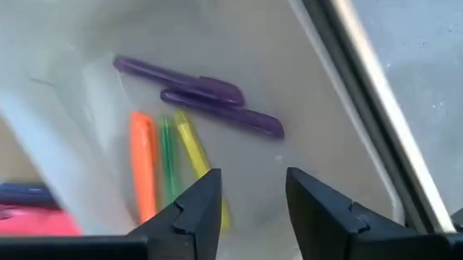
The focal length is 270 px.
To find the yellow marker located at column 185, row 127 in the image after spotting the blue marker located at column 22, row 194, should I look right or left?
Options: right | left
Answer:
right
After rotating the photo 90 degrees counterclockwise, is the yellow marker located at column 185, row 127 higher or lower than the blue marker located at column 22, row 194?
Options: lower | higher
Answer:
higher
